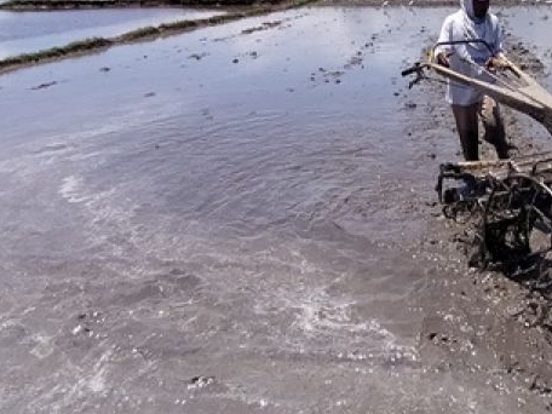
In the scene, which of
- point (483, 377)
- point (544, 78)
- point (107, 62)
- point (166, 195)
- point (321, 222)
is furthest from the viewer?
point (107, 62)

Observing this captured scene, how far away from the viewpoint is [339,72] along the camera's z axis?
50.3ft

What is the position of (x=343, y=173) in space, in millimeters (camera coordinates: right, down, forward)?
(881, -432, 8571)

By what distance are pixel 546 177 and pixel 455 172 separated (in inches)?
35.7

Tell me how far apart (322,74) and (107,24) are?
628 inches

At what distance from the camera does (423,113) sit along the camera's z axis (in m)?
11.3

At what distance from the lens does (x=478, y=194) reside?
570 centimetres

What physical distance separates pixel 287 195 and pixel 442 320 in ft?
11.0

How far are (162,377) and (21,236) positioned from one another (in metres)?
3.52

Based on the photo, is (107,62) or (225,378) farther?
(107,62)

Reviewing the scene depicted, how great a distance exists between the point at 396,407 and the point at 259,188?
4.52 meters

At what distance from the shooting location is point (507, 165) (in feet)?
16.9

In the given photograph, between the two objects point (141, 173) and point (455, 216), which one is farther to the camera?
point (141, 173)

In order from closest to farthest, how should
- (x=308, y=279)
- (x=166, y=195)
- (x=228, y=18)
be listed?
(x=308, y=279)
(x=166, y=195)
(x=228, y=18)

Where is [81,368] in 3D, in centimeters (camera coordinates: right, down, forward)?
(-129, 109, 540)

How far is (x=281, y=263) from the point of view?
21.3ft

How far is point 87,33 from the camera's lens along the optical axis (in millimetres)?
26022

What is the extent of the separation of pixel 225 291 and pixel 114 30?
22.2 metres

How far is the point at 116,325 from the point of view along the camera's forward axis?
5.89m

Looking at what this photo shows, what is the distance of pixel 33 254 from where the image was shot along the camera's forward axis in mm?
7437

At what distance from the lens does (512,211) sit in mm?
5349

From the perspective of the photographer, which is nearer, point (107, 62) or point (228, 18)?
point (107, 62)

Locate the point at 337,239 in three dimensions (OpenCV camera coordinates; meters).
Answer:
(0.64, 0.30, 6.80)
